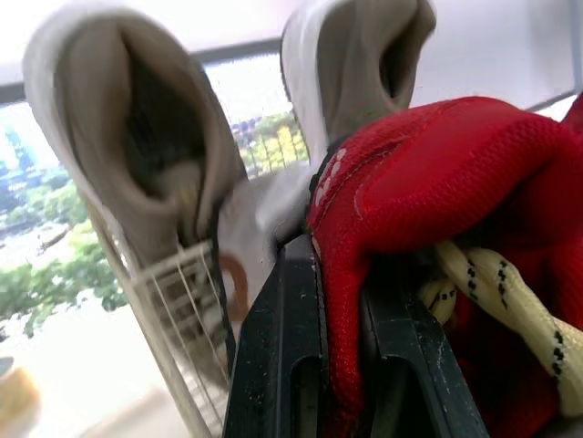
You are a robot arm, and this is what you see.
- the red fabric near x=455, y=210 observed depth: 2 inches
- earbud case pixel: earbud case not found
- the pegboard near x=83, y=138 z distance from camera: no pegboard in this image
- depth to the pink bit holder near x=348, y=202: can't see any pink bit holder
